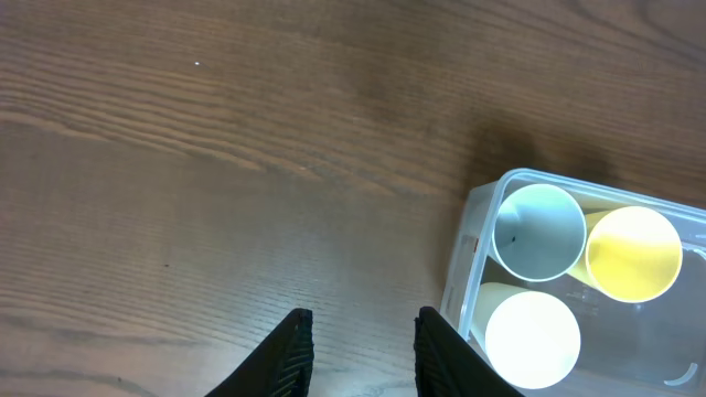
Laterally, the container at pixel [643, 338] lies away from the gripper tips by 30.8 centimeters to the right.
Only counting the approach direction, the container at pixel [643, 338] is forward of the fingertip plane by 20.5 centimeters.
